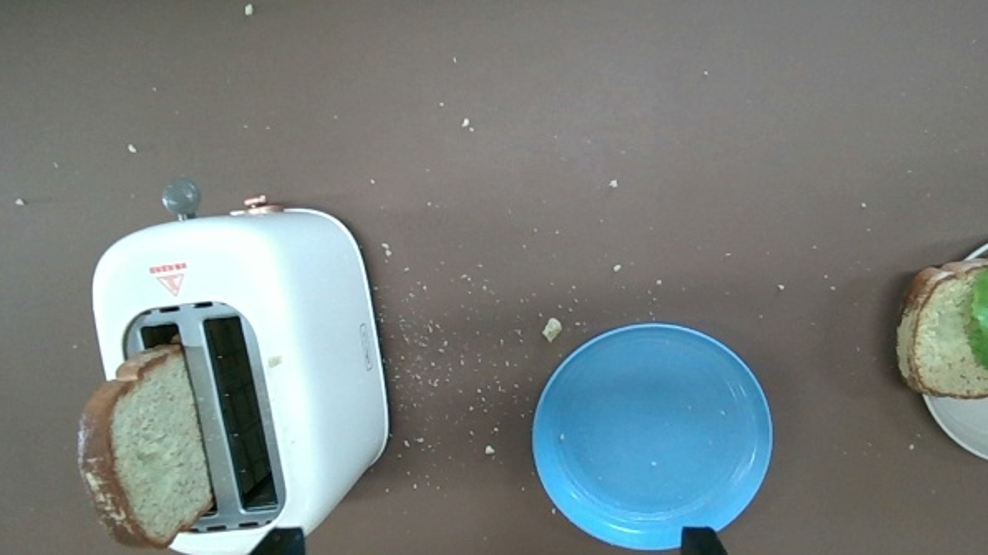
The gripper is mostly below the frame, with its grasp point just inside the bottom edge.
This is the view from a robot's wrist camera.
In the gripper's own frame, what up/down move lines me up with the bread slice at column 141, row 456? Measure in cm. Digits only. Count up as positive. -4.3
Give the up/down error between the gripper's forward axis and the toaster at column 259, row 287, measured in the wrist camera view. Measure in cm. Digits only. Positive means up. +4.9
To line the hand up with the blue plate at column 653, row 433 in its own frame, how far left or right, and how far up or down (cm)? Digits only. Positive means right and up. +11.1, -8.7
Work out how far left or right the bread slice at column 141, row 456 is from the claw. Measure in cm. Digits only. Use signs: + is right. -21.1
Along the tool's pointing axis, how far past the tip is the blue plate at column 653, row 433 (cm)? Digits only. 38.0
